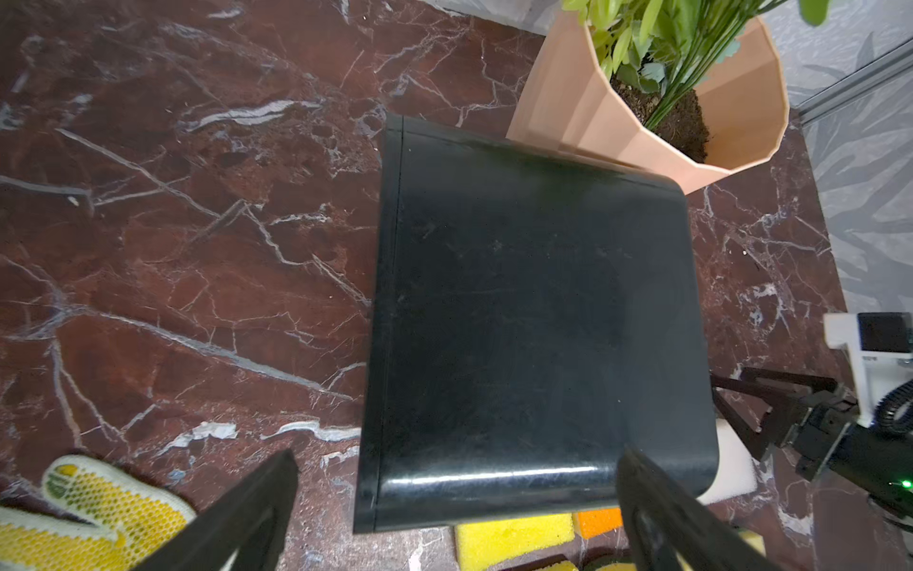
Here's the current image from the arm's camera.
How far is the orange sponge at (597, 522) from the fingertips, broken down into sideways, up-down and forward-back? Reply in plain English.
144 mm right, 256 mm down and 123 mm forward to reach the orange sponge at (597, 522).
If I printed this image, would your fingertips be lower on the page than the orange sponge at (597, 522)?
No.
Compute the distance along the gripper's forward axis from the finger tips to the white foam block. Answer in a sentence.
It's 166 mm.
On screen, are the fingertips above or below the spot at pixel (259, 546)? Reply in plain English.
In the image, the fingertips are above the spot at pixel (259, 546).
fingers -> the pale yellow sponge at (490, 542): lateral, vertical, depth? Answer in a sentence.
Shift 32 mm right, 238 mm down and 97 mm forward.
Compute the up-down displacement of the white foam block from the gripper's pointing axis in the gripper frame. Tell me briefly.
Should be 265 mm down.
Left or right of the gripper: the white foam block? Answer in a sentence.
For the white foam block, it's right.
